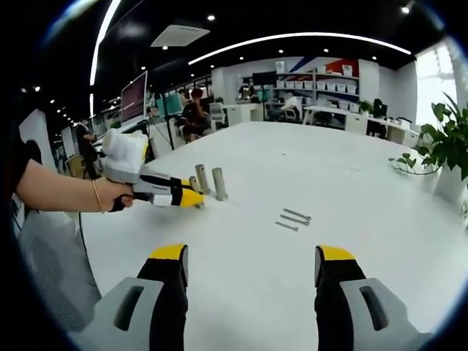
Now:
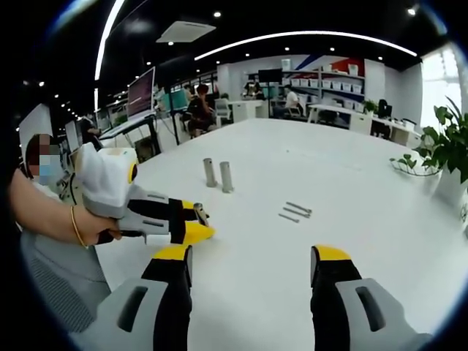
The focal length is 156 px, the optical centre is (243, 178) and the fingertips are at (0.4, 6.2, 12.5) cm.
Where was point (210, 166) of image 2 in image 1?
[203, 172]
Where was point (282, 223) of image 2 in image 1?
[280, 231]
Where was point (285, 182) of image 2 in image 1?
[282, 187]
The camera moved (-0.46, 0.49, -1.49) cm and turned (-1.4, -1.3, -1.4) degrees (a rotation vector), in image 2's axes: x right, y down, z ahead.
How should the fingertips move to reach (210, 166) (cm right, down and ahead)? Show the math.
In image 1: (203, 172)
Lens distortion: small
Corrected for the turn = (203, 172) rotated by (1.4, 1.3, 1.4) degrees = (207, 167)
Parallax in x = 207 - 210 = -3 px, too small to triangulate
Estimated depth ≈ 33.0 cm
Right of the camera ≈ -7.1 cm
Down from the camera ≈ -2.7 cm
Offset = (right, down, depth) - fingertips = (-7.1, -2.7, 33.0) - (0.4, 6.2, 12.5) = (-7.5, -8.9, 20.5) cm
Between the fingers? no
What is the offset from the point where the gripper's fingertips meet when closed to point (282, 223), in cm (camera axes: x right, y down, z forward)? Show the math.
In image 1: (280, 231)
Lens distortion: small
Corrected for the turn = (280, 231) rotated by (1.4, 1.3, 1.4) degrees = (282, 228)
Parallax in y = 228 - 223 = 5 px, too small to triangulate
Estimated depth ≈ 24.2 cm
Right of the camera ≈ 6.4 cm
Down from the camera ≈ 7.3 cm
Offset = (right, down, depth) - fingertips = (6.4, 7.3, 24.2) - (0.4, 6.2, 12.5) = (6.0, 1.1, 11.7) cm
Between the fingers? no
